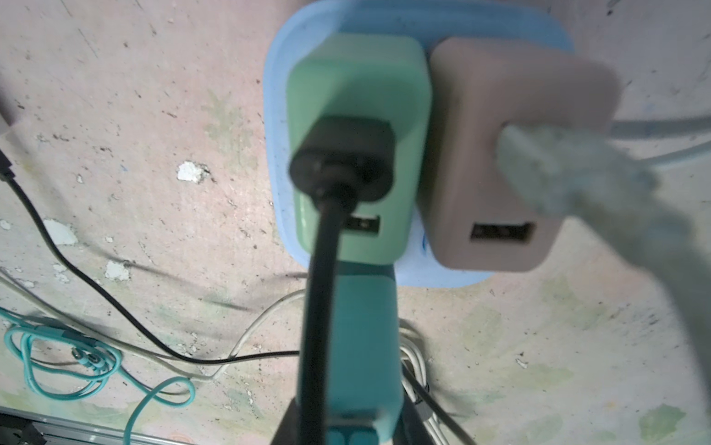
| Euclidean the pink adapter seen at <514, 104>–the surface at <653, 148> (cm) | 11.5 |
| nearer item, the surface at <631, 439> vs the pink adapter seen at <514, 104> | pink adapter seen at <514, 104> |
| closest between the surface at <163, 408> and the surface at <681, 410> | surface at <681, 410> |
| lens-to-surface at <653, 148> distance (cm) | 12.9 |
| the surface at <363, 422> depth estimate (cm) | 6.6 |
